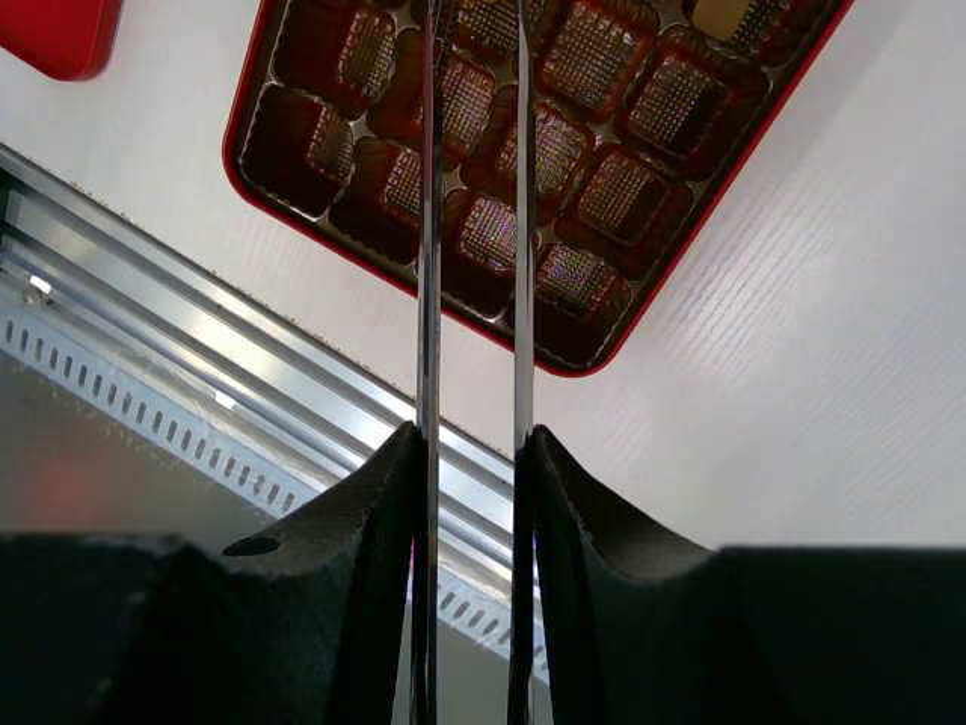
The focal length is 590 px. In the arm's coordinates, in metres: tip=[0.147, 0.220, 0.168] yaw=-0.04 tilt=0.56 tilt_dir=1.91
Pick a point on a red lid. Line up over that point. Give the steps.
Red lid: pixel (62, 37)
Where the gripper would land: (550, 294)
Gap right in the picture ≈ -0.251 m
Gap up in the picture ≈ 0.118 m
Picture right, in the arm's axes = (cos(yaw), sin(yaw)) = (cos(-0.04), sin(-0.04)) = (0.999, -0.040)
Picture up, in the arm's axes = (-sin(yaw), cos(yaw)) = (0.040, 0.999)
Move = gap right × picture right + gap up × picture up = -0.251 × (0.999, -0.040) + 0.118 × (0.040, 0.999) = (-0.246, 0.128) m
New position = tip + move = (0.147, 0.220) + (-0.246, 0.128) = (-0.099, 0.348) m
Distance to move = √((-0.246)² + 0.128²) = 0.277 m
Lined up before moving (within 0.02 m)? 0.277 ≥ 0.02, so no
